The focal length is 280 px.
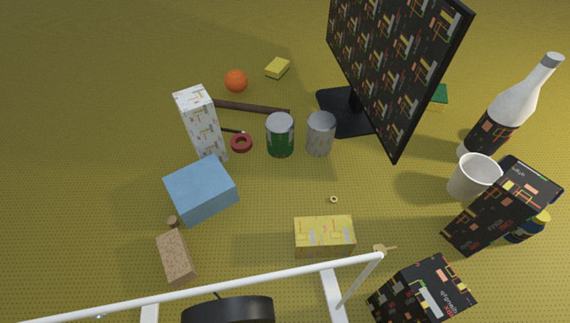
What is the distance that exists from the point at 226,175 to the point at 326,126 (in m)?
0.265

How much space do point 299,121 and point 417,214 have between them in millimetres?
411

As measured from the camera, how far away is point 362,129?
808mm

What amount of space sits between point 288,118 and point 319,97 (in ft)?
0.799

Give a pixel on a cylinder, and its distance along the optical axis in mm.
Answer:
(173, 221), 621 mm

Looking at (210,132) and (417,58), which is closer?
(417,58)

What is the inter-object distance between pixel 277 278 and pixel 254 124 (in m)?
0.617

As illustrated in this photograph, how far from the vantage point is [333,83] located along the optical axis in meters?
0.952

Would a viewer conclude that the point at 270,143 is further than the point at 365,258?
Yes

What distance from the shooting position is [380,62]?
2.035ft

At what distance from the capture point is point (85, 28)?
1182mm

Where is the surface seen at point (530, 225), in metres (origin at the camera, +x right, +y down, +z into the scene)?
(0.496, 0.130, 0.560)

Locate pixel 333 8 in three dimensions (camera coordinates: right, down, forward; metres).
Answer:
(0.148, -0.469, 0.851)

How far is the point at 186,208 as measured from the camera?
0.587 m

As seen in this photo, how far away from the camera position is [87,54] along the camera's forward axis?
106.6cm

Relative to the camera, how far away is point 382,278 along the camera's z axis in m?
0.570

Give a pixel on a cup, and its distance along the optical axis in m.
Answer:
(475, 170), 0.671 m

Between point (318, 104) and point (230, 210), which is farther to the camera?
point (318, 104)

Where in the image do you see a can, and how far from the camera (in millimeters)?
(320, 133), 679 millimeters

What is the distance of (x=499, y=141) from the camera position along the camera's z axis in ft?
2.162
